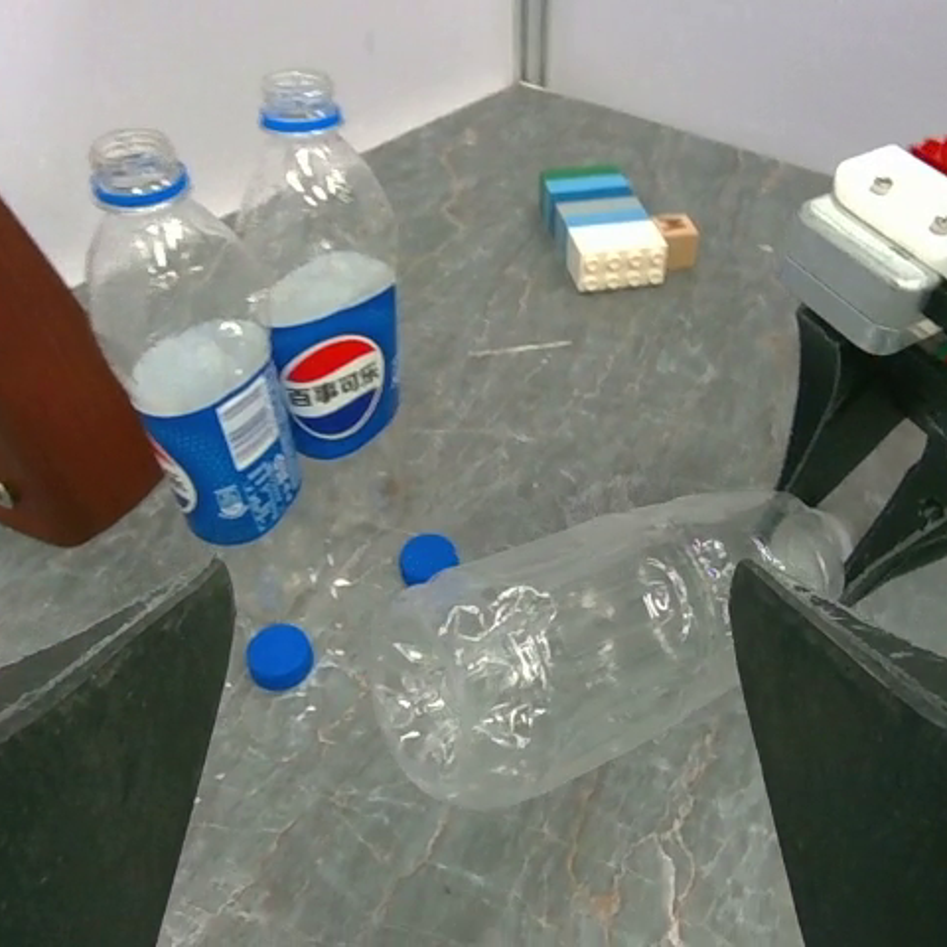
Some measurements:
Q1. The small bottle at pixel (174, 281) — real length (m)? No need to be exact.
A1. 0.17 meters

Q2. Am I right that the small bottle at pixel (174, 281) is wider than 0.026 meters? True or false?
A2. True

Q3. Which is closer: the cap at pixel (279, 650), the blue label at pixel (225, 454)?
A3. The blue label

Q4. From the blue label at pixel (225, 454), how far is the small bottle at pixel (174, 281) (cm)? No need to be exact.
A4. 7 centimeters

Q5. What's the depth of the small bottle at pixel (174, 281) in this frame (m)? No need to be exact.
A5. 0.29 meters

